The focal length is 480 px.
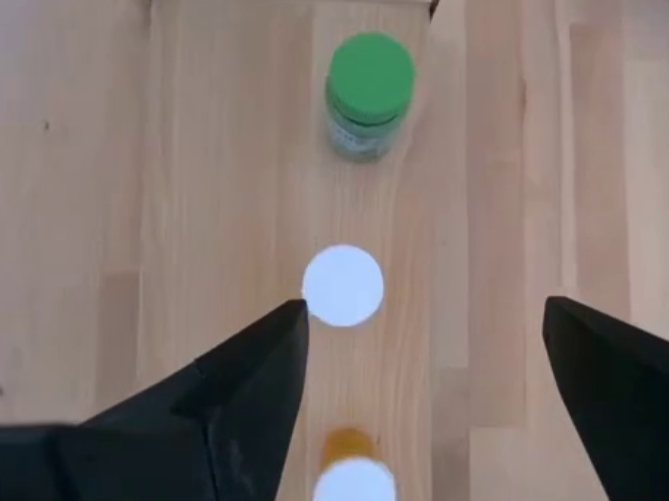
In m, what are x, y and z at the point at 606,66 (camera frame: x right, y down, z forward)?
(0.238, -0.161, 0.392)

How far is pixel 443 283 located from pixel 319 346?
0.116 m

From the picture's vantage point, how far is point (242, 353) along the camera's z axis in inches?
3.12

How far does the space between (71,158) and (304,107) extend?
7.28 inches

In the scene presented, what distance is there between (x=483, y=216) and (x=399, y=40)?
15.1 cm

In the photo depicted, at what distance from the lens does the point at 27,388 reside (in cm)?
36.9

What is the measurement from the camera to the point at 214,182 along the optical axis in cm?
33.6

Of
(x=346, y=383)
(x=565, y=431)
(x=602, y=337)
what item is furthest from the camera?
(x=565, y=431)

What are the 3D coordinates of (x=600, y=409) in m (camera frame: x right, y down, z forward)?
(0.047, 0.028, 0.081)

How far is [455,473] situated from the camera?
1.213 feet

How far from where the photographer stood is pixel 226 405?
67 millimetres

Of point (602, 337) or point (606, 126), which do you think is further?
point (606, 126)

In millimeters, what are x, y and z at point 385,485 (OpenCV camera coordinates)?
(28, 130, 263)

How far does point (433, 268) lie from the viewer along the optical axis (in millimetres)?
379

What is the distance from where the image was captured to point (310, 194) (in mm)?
338

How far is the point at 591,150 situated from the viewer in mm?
388

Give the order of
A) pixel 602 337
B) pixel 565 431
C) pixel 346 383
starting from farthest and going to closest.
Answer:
1. pixel 565 431
2. pixel 346 383
3. pixel 602 337

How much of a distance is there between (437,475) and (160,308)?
24.3 cm

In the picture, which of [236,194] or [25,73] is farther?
[25,73]

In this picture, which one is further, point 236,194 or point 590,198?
point 590,198

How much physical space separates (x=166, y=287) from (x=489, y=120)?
0.282 meters

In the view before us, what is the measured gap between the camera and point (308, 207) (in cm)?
33.8

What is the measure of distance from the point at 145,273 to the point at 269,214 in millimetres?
90
